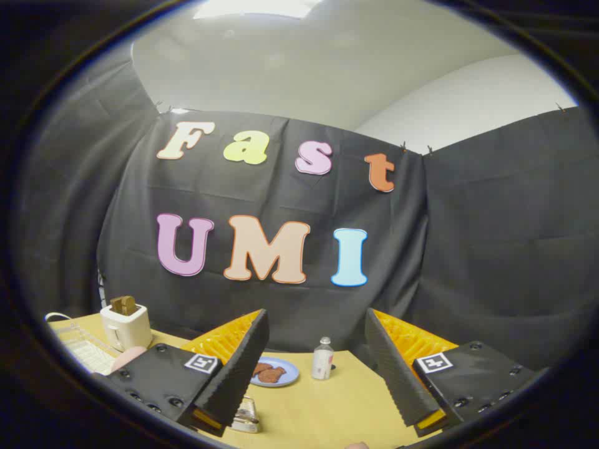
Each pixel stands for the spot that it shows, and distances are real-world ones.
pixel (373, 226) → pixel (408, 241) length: 20.6 centimetres.
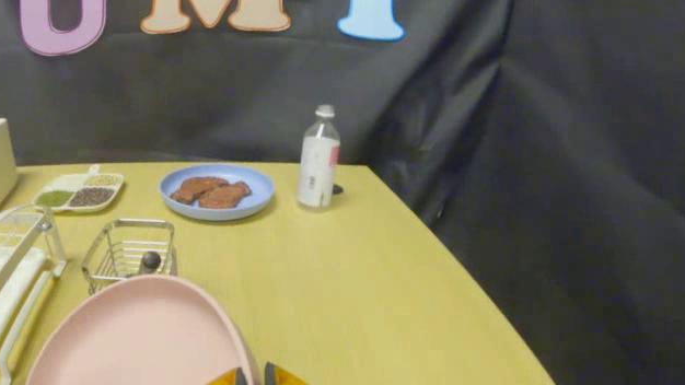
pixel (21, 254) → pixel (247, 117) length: 65.4 centimetres.
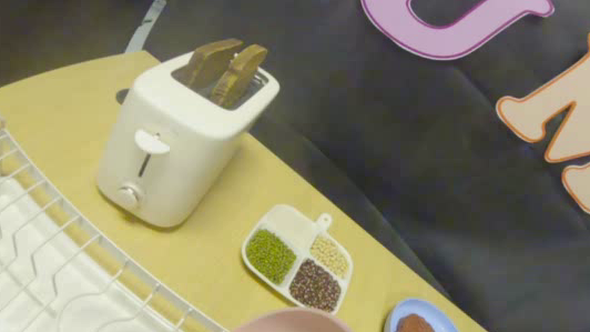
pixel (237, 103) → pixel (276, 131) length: 35.0 centimetres.
